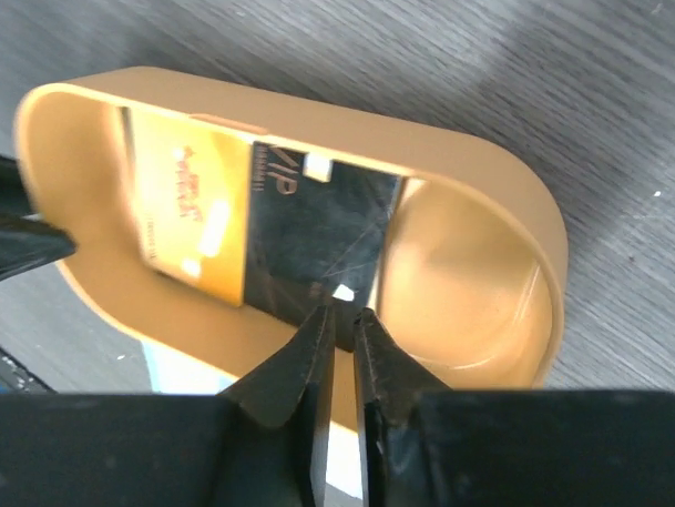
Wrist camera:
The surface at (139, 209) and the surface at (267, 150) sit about 8 cm from each other.
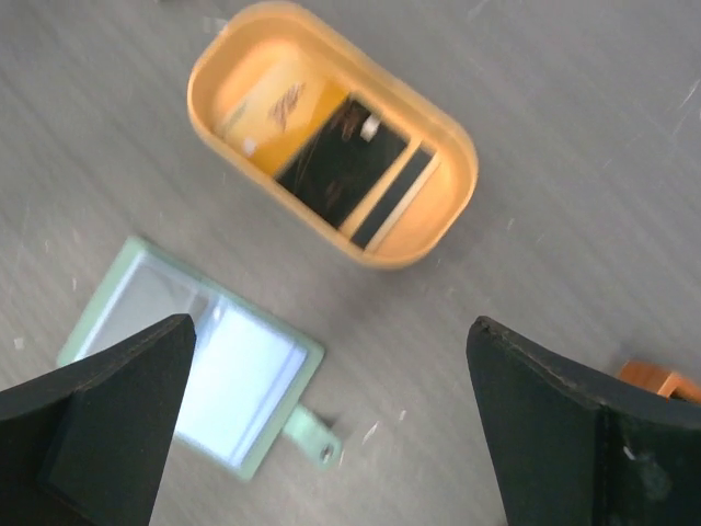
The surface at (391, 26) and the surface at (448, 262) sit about 18 cm from each other.
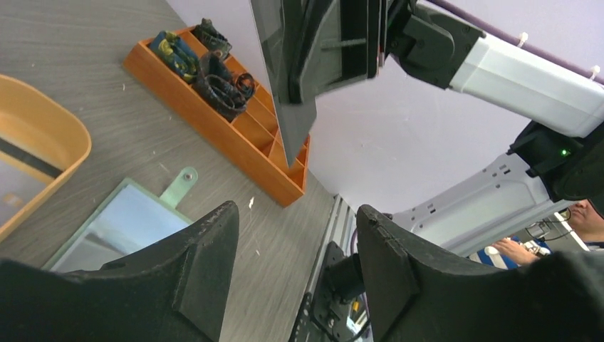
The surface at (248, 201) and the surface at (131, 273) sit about 43 cm from each other.
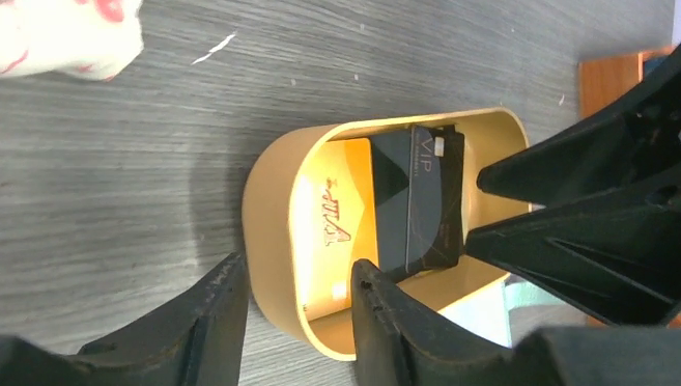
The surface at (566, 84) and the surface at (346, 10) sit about 27 cm from each other.
